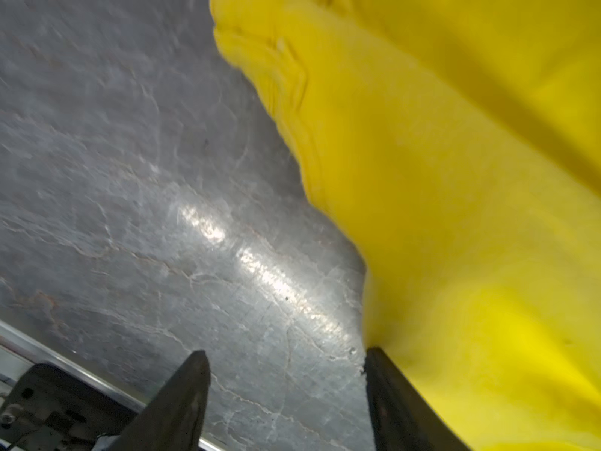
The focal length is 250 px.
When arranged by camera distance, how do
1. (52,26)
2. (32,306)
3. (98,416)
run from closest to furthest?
(52,26)
(32,306)
(98,416)

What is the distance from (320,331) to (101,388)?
0.17 m

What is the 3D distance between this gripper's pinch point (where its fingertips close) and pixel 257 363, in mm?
97

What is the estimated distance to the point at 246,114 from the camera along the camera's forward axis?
0.13m

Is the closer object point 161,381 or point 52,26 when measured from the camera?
point 52,26

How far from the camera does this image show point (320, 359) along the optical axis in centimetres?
18.3

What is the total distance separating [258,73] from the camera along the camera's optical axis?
0.12 m

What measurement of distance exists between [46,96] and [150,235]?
8.4 cm

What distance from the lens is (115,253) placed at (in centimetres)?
14.6

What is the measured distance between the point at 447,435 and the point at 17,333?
24.7 centimetres

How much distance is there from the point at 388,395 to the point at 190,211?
0.12 metres

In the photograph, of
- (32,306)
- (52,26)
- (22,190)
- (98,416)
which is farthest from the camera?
(98,416)

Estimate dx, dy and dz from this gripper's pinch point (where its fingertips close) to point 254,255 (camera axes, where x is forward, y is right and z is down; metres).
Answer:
(0.059, -0.021, -0.032)

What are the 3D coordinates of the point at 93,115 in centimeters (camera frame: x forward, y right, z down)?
(12.3, -10.9, -5.4)

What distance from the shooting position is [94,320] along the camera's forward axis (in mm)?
159

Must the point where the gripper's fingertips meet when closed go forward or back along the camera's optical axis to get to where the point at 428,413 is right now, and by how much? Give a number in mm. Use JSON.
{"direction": "back", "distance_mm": 27}

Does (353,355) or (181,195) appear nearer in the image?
(181,195)

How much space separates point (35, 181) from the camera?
0.426 feet

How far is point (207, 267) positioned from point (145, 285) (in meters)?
0.04

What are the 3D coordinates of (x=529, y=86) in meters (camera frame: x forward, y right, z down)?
(0.132, 0.111, -0.064)

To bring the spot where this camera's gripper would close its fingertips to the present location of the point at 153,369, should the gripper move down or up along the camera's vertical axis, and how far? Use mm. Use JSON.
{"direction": "down", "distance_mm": 48}

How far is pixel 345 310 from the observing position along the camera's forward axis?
17.2 centimetres

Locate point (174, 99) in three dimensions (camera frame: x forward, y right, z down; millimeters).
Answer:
(125, -66, -61)

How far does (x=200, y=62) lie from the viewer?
0.12 metres

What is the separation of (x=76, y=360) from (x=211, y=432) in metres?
0.11

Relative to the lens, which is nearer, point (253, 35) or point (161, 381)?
point (253, 35)

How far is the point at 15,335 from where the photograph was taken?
157 millimetres
